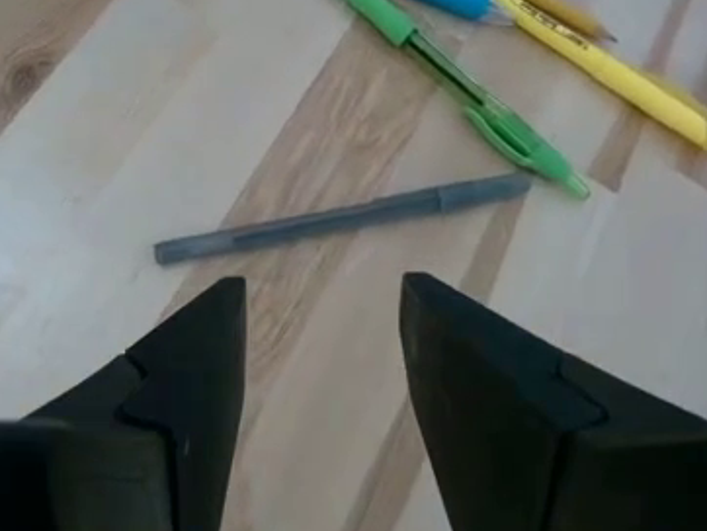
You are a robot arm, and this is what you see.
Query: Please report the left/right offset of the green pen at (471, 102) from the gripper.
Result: Best guess: 7.4 centimeters right.
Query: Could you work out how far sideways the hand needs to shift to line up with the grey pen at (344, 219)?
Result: Should be 1.8 centimeters right.
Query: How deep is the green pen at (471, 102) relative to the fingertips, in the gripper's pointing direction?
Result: 16.8 centimeters from the fingertips.
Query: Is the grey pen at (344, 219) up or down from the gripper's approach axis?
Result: Move down.
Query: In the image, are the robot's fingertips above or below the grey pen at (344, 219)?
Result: In the image, the robot's fingertips are below the grey pen at (344, 219).
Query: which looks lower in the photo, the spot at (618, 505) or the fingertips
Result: In the photo, the spot at (618, 505) appears lower than the fingertips.
